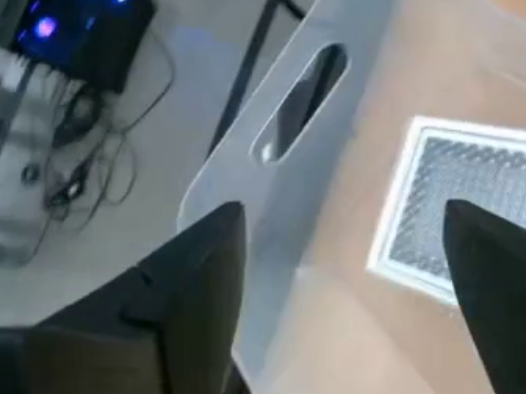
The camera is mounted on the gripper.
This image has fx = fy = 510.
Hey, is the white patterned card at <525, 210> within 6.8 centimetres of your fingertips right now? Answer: no
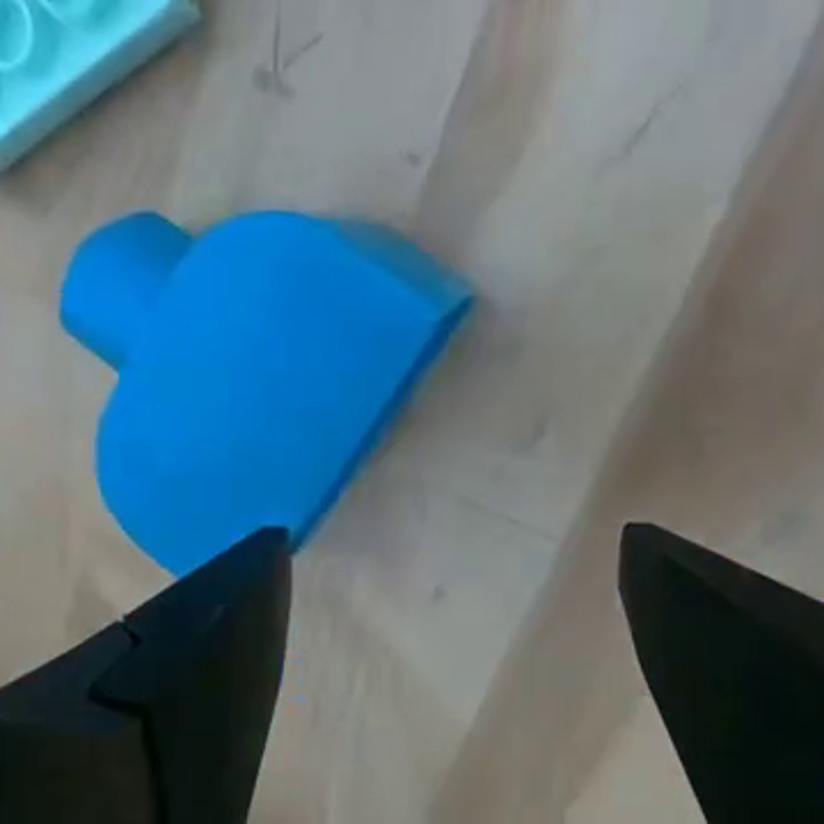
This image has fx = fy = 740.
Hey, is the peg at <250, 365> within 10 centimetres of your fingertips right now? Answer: yes
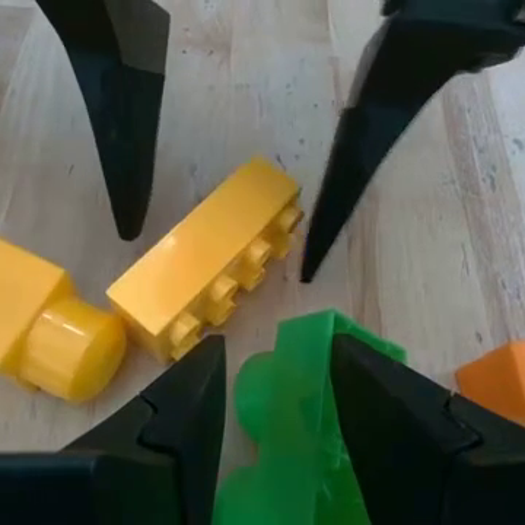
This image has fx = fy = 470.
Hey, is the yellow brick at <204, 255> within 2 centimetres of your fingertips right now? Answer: no
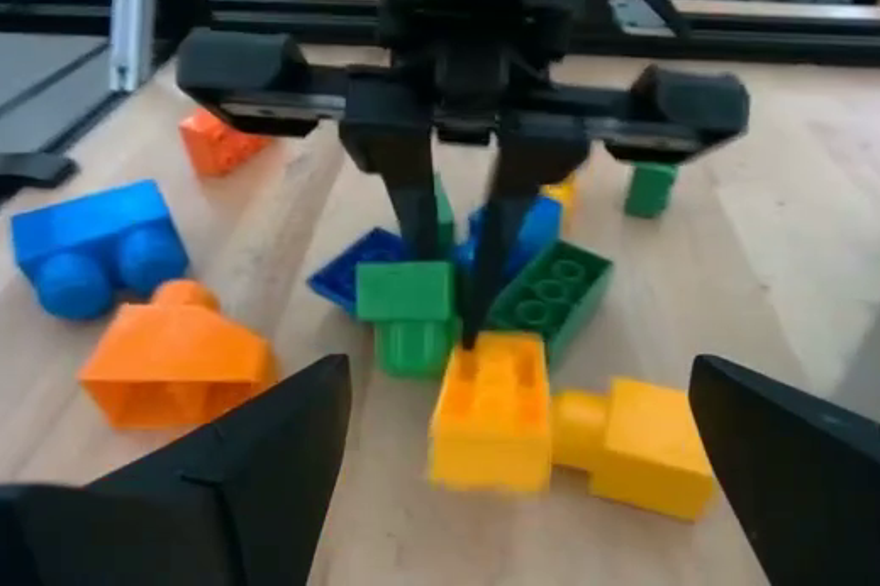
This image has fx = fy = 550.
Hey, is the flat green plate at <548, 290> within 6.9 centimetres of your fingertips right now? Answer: no
